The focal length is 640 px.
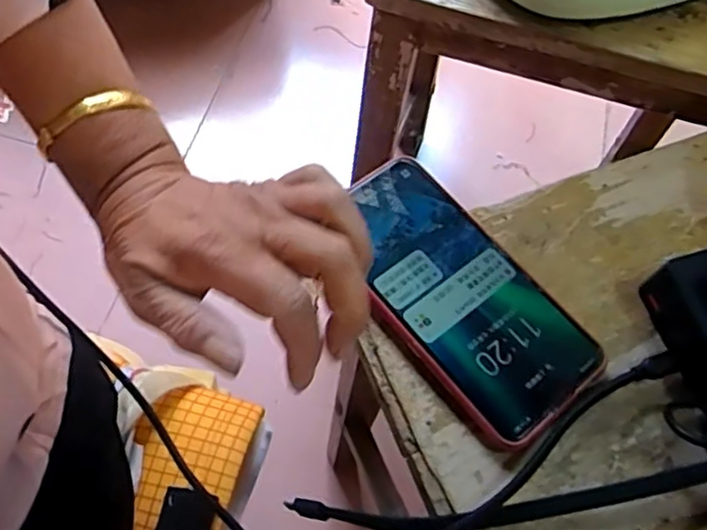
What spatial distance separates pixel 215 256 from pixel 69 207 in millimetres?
722

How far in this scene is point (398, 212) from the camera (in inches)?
14.11

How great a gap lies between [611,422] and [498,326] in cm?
7.5

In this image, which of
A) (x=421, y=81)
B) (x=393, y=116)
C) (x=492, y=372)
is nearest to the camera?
(x=492, y=372)

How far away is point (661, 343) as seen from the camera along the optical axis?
348 mm

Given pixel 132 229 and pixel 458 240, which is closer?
pixel 132 229

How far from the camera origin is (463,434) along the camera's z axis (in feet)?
1.045

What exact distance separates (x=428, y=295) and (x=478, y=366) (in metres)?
0.045

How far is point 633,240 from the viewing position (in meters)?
0.379

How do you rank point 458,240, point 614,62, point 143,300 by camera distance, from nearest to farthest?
point 143,300 → point 458,240 → point 614,62

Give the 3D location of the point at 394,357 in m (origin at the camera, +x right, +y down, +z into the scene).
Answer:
(0.021, 0.048, 0.333)

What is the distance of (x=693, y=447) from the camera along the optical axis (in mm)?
325

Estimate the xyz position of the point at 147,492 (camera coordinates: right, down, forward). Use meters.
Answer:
(-0.150, 0.166, 0.468)

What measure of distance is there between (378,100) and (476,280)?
290 mm

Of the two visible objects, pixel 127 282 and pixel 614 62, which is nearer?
pixel 127 282

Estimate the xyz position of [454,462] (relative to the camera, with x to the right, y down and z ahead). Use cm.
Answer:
(4.9, 9.6, 31.2)

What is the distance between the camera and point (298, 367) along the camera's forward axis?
0.259 meters

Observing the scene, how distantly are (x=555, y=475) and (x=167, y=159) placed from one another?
9.47 inches

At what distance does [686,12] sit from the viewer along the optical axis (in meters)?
0.492

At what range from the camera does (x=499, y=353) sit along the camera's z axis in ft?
1.069

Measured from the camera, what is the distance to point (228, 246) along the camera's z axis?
25.2 centimetres

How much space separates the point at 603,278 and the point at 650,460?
0.328ft

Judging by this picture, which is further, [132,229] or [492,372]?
[492,372]
